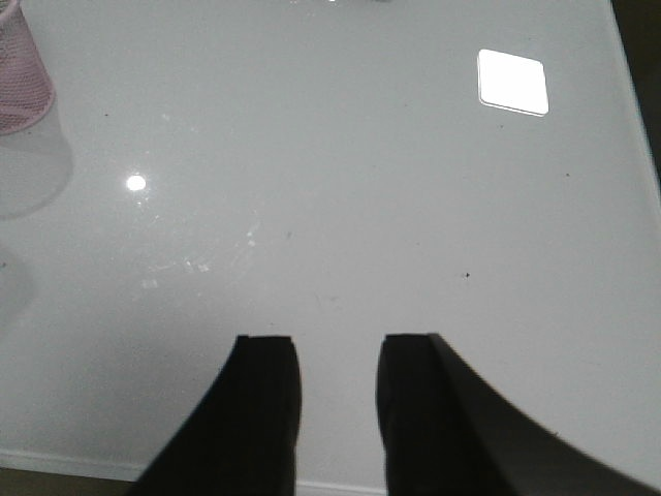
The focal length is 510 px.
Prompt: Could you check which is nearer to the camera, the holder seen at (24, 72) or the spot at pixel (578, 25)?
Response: The holder seen at (24, 72).

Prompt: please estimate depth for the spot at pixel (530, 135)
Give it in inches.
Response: About 19.8 in.

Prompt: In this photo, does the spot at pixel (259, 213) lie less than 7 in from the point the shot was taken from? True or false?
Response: false

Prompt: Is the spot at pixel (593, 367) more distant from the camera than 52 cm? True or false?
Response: false

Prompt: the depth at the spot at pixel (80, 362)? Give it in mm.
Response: Roughly 335 mm.

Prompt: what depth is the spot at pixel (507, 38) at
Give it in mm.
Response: Its depth is about 563 mm.

